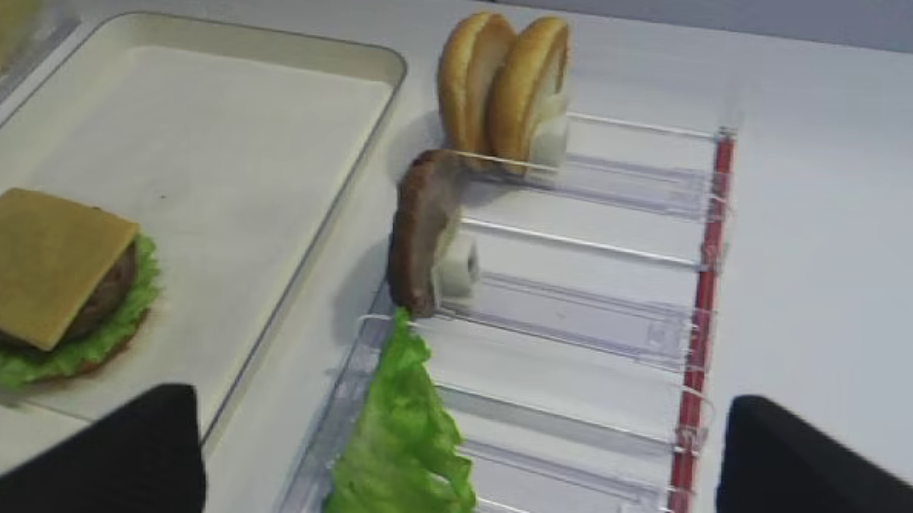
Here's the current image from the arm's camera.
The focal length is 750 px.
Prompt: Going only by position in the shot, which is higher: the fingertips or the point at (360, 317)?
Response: the point at (360, 317)

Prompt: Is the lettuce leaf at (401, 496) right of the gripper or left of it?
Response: left

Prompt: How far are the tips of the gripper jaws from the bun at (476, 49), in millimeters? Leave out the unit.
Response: 343

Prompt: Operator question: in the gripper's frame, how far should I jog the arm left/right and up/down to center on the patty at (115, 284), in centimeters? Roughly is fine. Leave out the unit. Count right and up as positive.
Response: [-19, -9]

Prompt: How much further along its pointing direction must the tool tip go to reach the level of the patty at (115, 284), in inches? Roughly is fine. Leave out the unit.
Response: 11

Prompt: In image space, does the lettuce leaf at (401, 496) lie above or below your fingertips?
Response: below

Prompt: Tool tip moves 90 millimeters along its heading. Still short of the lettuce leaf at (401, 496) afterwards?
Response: yep

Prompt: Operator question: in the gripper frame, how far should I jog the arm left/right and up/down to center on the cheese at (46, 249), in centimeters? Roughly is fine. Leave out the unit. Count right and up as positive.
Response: [-23, -7]

